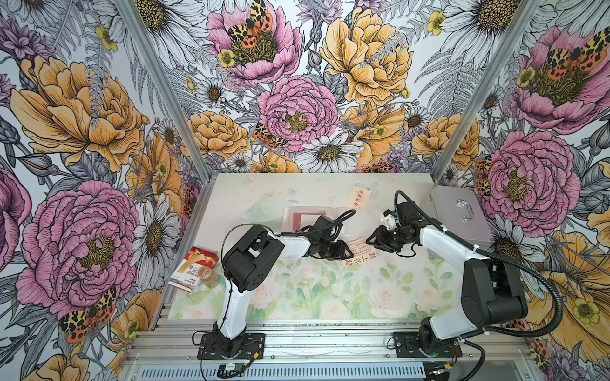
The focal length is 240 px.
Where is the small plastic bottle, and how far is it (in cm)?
(206, 277), 80.8 cm
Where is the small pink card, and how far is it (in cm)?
(358, 197), 115.5 cm
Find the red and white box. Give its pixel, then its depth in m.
(185, 277), 0.855 m
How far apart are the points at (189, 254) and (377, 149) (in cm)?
93.3
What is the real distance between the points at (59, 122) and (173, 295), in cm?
62.4
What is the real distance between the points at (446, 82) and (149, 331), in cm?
140.7
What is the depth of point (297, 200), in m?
1.15
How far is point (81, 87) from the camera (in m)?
0.59
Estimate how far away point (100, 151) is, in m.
0.65
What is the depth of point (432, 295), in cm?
85.4
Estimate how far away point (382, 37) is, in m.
0.81
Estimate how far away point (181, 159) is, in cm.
105.8
